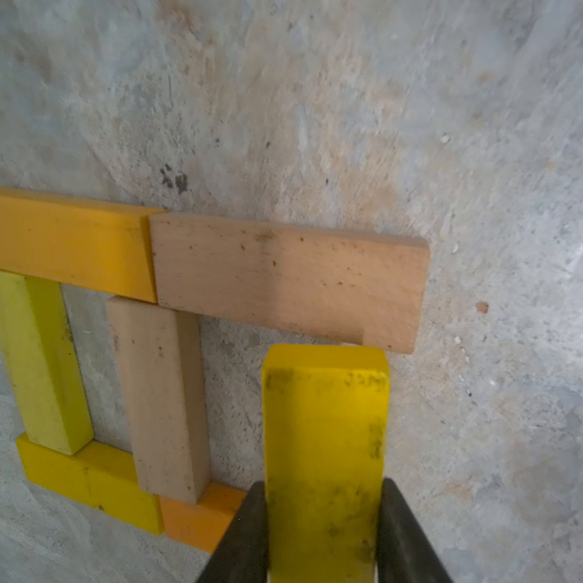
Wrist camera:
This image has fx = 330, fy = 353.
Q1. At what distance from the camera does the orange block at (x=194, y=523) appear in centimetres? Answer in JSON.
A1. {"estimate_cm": 15.1}

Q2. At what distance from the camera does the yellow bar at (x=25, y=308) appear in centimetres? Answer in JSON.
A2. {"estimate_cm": 13.6}

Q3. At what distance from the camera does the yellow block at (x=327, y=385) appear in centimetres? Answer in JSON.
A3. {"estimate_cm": 7.2}

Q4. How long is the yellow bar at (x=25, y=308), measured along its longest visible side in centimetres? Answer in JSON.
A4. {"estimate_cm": 8.5}

